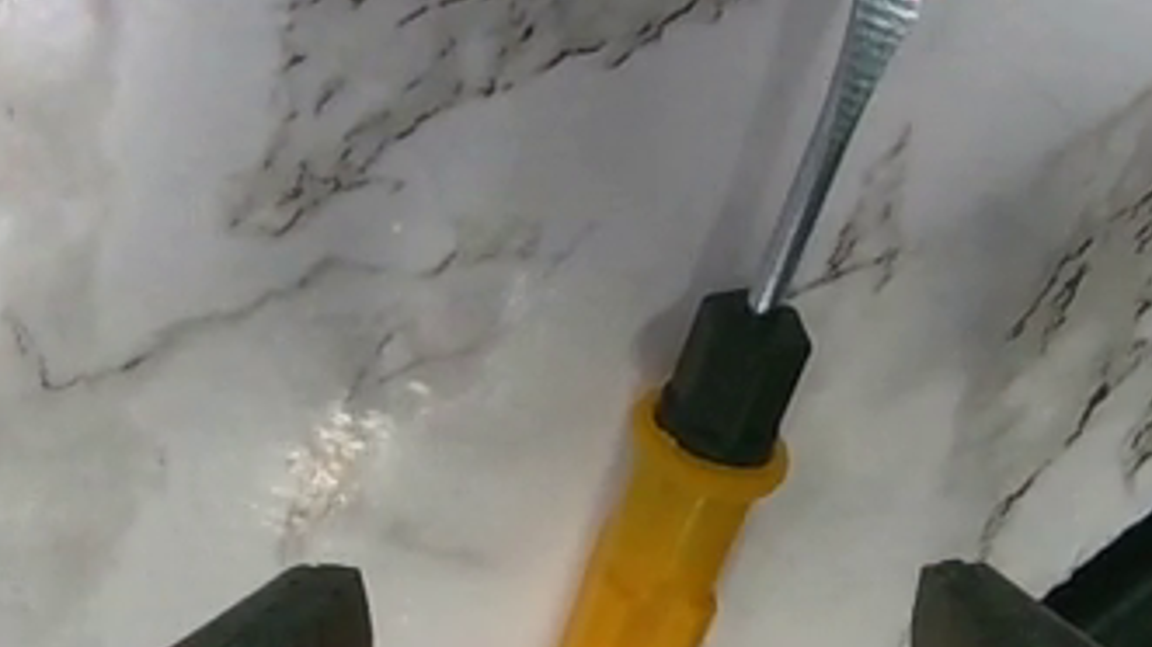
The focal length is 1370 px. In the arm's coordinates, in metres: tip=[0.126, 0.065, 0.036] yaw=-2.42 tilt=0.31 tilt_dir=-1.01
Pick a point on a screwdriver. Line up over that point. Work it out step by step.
Screwdriver: pixel (708, 429)
Going straight down, the gripper lands at: (639, 518)
Gap right in the image ≈ 0.009 m
Gap up in the image ≈ 0.013 m
Image right, in the arm's axes = (cos(yaw), sin(yaw)) = (cos(-2.42), sin(-2.42)) = (-0.751, -0.661)
Image up, in the arm's axes = (-sin(yaw), cos(yaw)) = (0.661, -0.751)
Move = gap right * image right + gap up * image up = 0.009 * (-0.751, -0.661) + 0.013 * (0.661, -0.751) = (0.002, -0.016) m
New position = tip + move = (0.126, 0.065) + (0.002, -0.016) = (0.128, 0.049) m
Length of the move = sqrt(0.002^2 + (-0.016)^2) = 0.016 m
Lined up already (within 0.02 m)? 0.016 < 0.02, so yes
